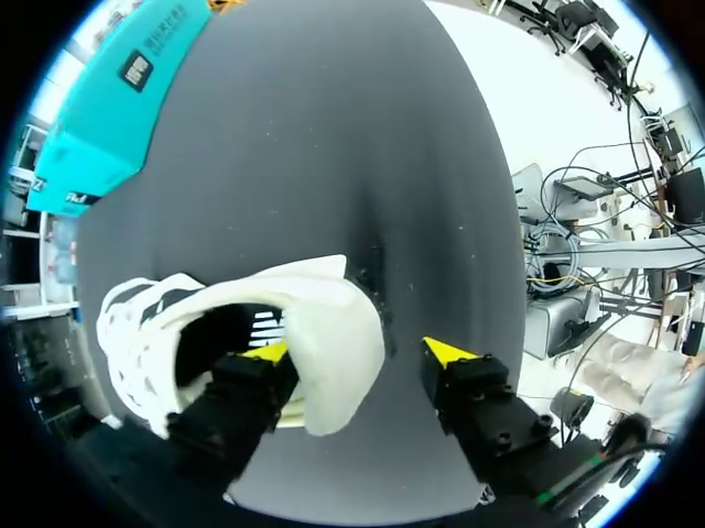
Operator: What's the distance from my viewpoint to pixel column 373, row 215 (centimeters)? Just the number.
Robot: 17.8
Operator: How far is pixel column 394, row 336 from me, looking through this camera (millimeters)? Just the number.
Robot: 177
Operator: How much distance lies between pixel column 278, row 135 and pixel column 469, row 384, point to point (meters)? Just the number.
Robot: 0.221
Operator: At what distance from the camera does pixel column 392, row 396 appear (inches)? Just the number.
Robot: 6.9
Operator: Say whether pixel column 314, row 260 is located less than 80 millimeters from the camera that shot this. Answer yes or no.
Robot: No
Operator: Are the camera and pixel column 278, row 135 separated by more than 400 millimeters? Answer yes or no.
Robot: No
